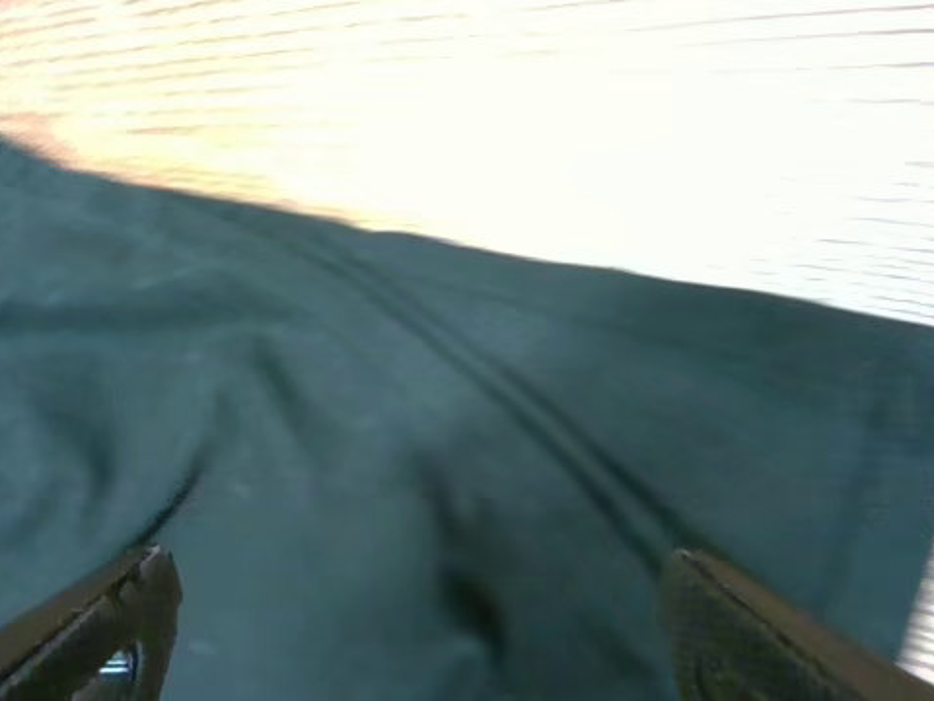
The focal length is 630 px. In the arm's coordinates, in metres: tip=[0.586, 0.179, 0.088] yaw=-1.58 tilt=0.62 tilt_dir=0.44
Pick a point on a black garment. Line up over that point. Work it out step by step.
Black garment: at (419, 431)
Spot straight below the gripper: (511, 506)
Offset right in the picture ~ -0.028 m
Offset up in the picture ~ 0.021 m
Picture right, in the arm's axes = (cos(yaw), sin(yaw)) = (cos(-1.58), sin(-1.58)) = (-0.009, -1.000)
Picture up, in the arm's axes = (-sin(yaw), cos(yaw)) = (1.000, -0.009)
Move = offset right * picture right + offset up * picture up = -0.028 * (-0.009, -1.000) + 0.021 * (1.000, -0.009) = (0.021, 0.028) m
New position = tip + move = (0.586, 0.179) + (0.021, 0.028) = (0.607, 0.207) m
Distance to move = sqrt(0.021**2 + 0.028**2) = 0.035 m
Lined up to begin with (within 0.02 m)? 0.035 >= 0.02, so no
